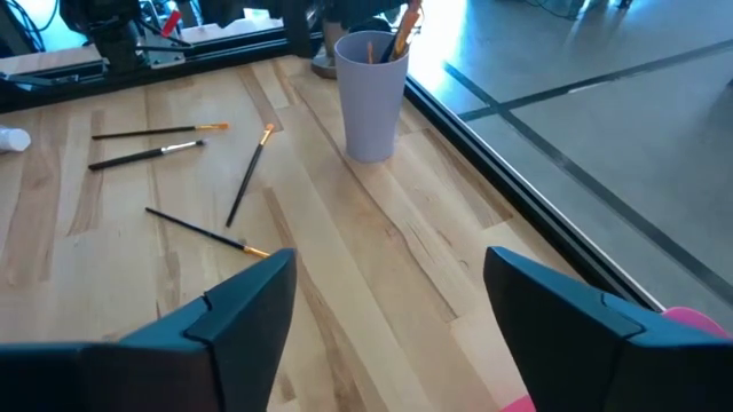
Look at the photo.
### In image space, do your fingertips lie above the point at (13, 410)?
Yes.

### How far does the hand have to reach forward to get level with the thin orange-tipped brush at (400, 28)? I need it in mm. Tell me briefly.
Approx. 284 mm.

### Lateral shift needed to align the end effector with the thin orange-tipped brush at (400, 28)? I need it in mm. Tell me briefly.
About 22 mm right.

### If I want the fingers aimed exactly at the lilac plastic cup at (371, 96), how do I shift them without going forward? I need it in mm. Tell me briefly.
4 mm left and 23 mm up, roughly.

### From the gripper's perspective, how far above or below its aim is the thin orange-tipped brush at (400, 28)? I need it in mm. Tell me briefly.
Roughly 86 mm up.

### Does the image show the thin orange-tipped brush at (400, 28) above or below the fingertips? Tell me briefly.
The thin orange-tipped brush at (400, 28) appears above the fingertips in the image.

